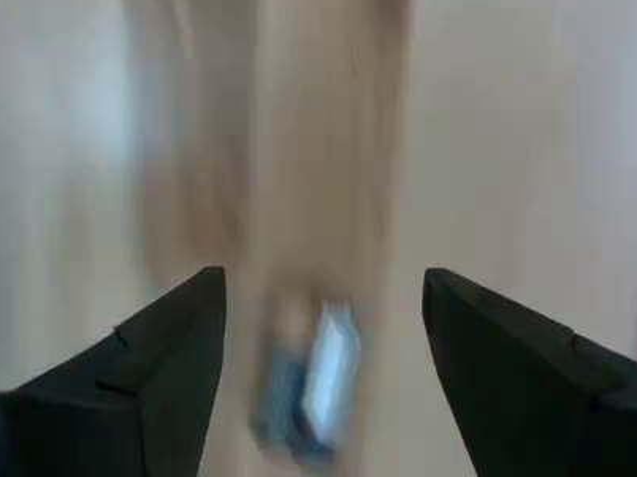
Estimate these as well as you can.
Q: Going 1 centimeter along the direction the fingers point: short of the small battery at (303, 373) still?
A: Yep
Q: For alignment with the small battery at (303, 373), what lateral step should the arm take (cm)?
A: 0.2 left
